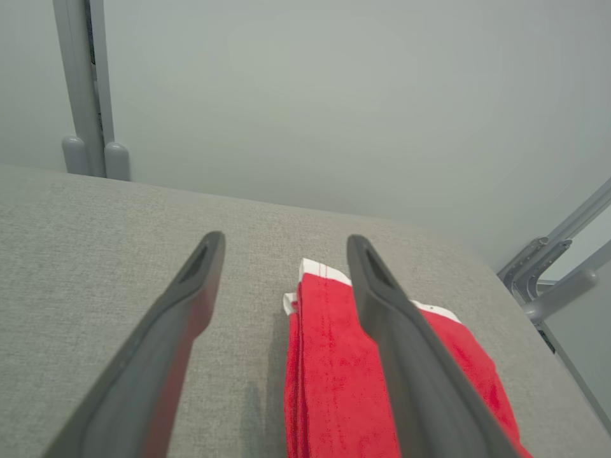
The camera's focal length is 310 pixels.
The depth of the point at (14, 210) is 22.7 centimetres.
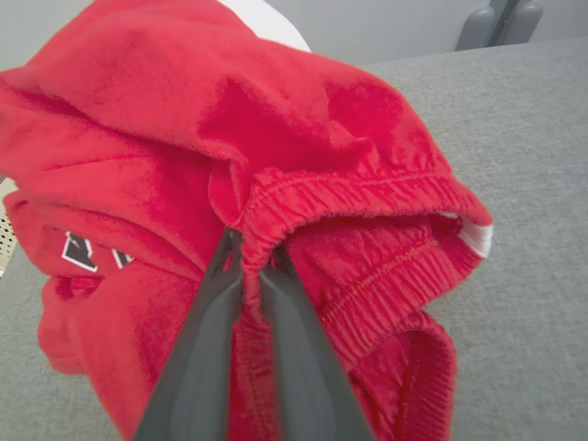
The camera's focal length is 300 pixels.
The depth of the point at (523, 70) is 20.6 centimetres.
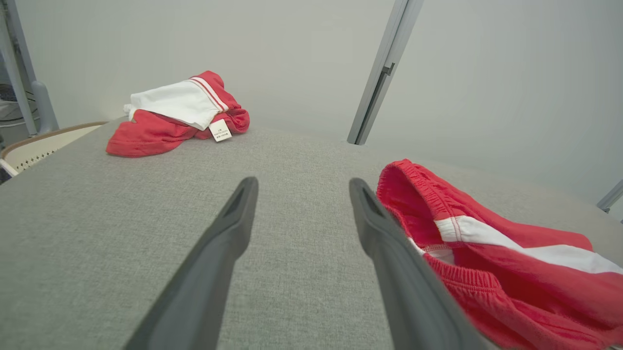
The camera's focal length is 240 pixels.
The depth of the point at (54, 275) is 16.6 centimetres.
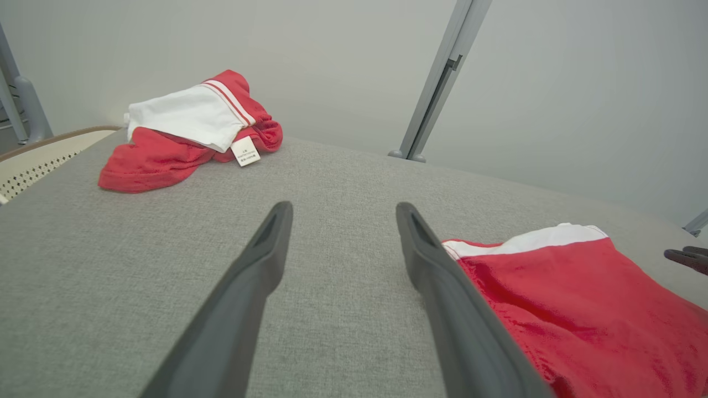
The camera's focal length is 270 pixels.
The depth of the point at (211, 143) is 29.7 centimetres.
